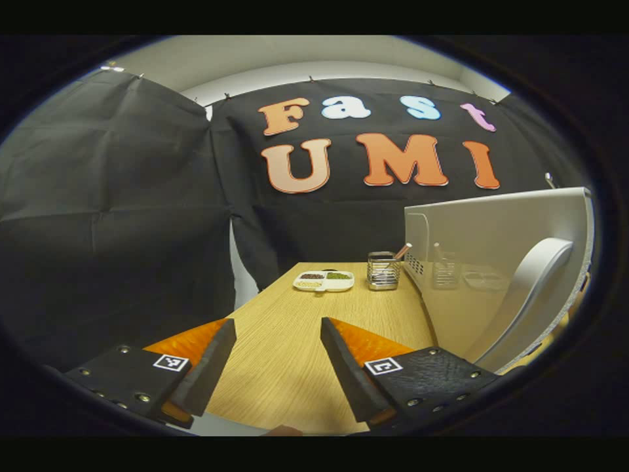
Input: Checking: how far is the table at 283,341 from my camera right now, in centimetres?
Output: About 30.8 centimeters.
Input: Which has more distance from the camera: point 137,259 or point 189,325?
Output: Point 189,325.
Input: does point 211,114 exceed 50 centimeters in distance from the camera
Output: Yep.
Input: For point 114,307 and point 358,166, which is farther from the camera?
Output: Point 358,166.
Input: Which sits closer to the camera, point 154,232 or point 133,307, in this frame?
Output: Point 133,307.
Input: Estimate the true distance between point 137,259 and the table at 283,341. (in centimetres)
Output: About 65.1 centimeters.
